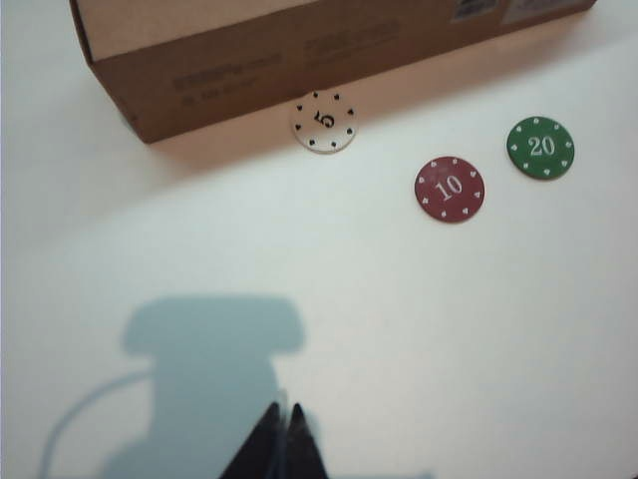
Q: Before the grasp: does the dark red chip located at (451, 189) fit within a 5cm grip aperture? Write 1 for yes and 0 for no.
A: 1
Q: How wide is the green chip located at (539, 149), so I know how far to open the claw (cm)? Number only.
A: 3.9
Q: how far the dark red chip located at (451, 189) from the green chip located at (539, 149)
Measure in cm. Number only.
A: 5.9
